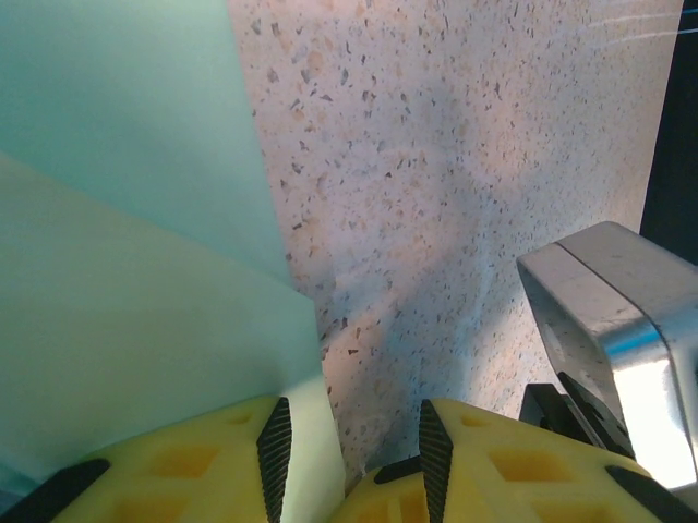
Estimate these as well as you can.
**Question:** how far away is the spot at pixel (526, 458) from the camera in this shot
Give it in centimeters. Digits only.
**Answer:** 6.8

**Question:** How far is the paper @ (119, 327) from where the picture was taken? Give it in centimeters. Digits only.
**Answer:** 6.6

**Question:** How far is the paper @ (119, 327) away from the spot at pixel (372, 19)? Give it in centimeters. Digits only.
**Answer:** 8.4

**Question:** Measured from the camera, is the spot at pixel (352, 408) farther than the spot at pixel (372, 19)? True or false?
**Answer:** true

**Question:** What is the true 3D distance from the spot at pixel (257, 337) to the spot at pixel (680, 392)? Give it in centimeters. Digits only.
**Answer:** 7.4

**Question:** What's the depth of the spot at pixel (389, 124) in this frame? Give it in centimeters. Digits only.
**Answer:** 10.9

